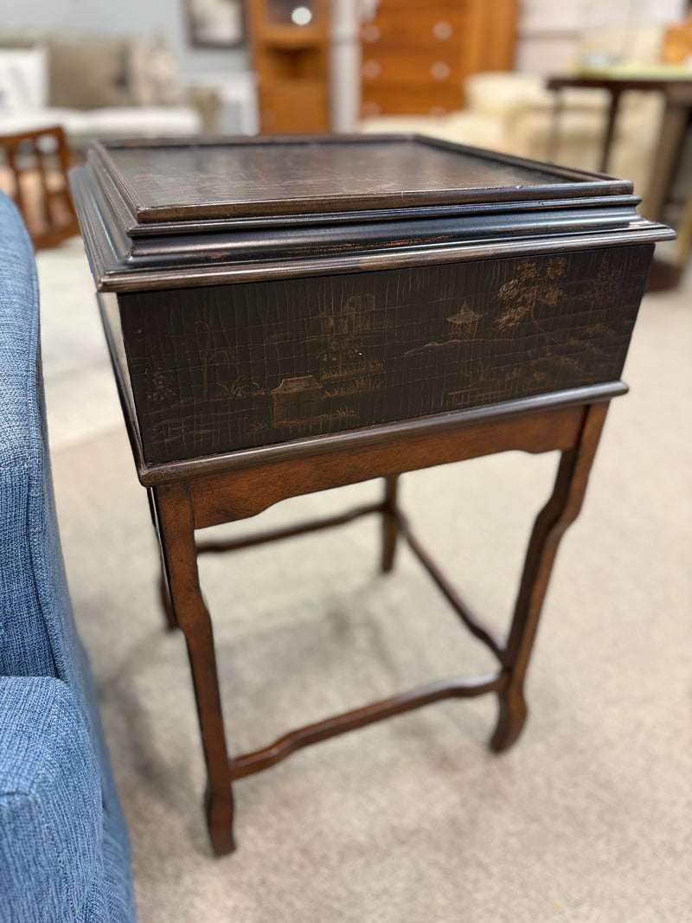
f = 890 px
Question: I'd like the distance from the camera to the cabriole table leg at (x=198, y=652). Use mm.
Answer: The camera is 865 millimeters from the cabriole table leg at (x=198, y=652).

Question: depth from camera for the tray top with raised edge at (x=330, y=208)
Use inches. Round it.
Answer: About 28 inches from the camera.

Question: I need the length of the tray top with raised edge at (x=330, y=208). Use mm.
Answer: Probably 488 millimeters.

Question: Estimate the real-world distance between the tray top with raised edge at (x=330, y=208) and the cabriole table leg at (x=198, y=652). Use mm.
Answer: About 438 millimeters, straight-line.

